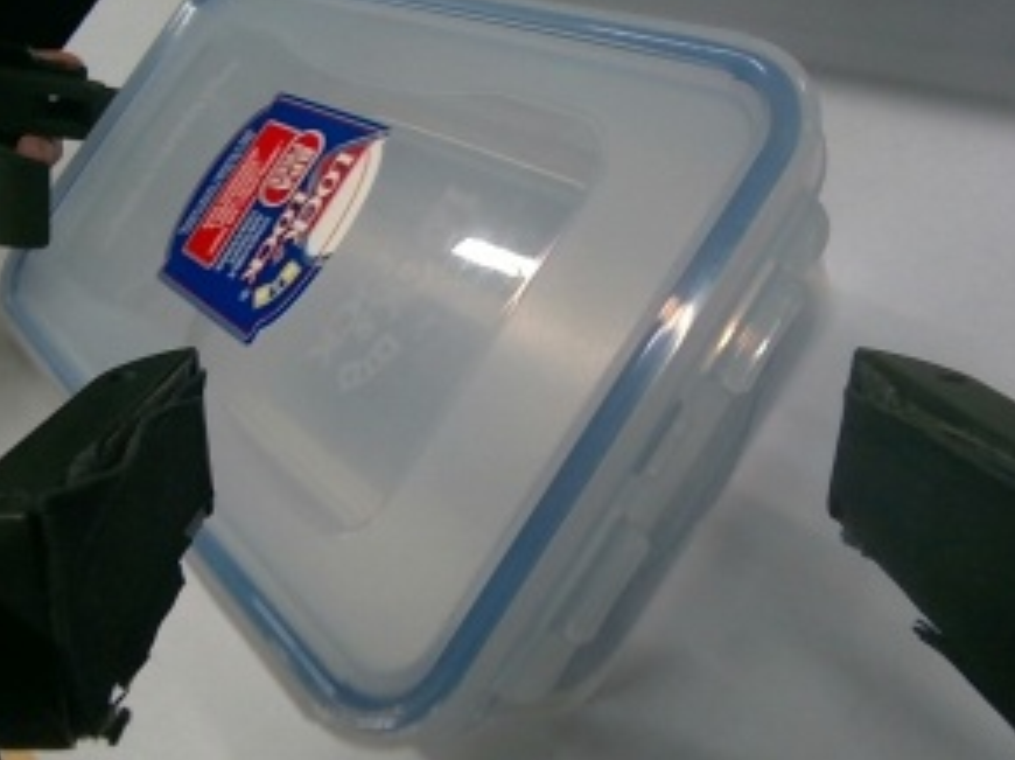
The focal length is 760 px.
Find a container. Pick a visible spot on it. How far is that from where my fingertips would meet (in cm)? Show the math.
Where the fingertips would meet: pixel (513, 387), depth ~ 11.2 cm
Container: pixel (449, 327), depth ~ 12.5 cm
Ahead = object depth - fingertip depth = 12.5 - 11.2 = 1.3 cm
Right of the fingertips ~ -0.9 cm
Down from the fingertips ~ -0.9 cm
Straight-line distance = sqrt(ahead**2 + right**2 + down**2) = sqrt(1.3**2 + (-0.9)**2 + (-0.9)**2) = 1.8 cm
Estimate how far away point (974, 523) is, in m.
0.071
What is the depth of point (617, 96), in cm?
12.6
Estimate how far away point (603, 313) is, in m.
0.113
